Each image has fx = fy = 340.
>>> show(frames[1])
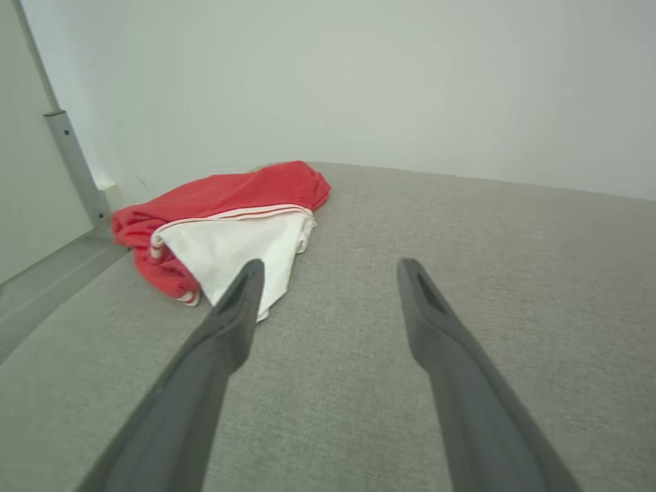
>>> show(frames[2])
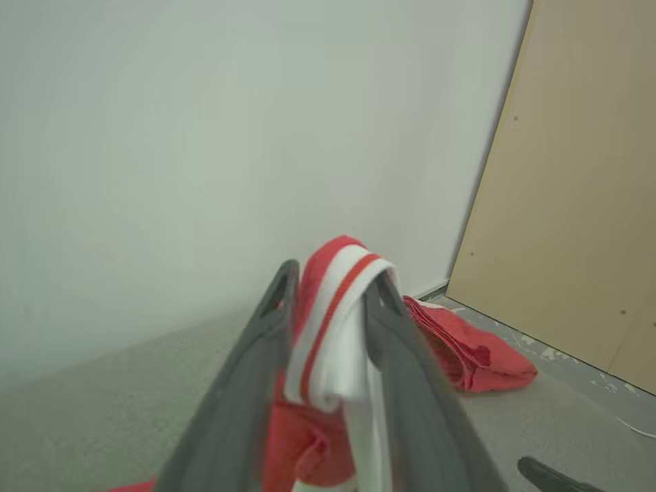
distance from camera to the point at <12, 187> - 13.8 inches
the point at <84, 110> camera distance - 15.0 inches
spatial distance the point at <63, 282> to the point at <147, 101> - 10.3 inches
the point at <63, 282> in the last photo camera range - 16.3 inches
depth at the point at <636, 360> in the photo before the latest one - 8.1 inches
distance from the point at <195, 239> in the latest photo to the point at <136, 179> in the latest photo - 5.0 inches
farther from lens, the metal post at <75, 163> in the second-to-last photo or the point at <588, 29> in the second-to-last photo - the metal post at <75, 163> in the second-to-last photo
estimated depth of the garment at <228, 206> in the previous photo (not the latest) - 12.2 inches
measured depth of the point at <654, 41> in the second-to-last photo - 18.5 inches
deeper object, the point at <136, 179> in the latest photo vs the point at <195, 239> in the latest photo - the point at <195, 239> in the latest photo
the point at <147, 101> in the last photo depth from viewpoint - 16.7 inches
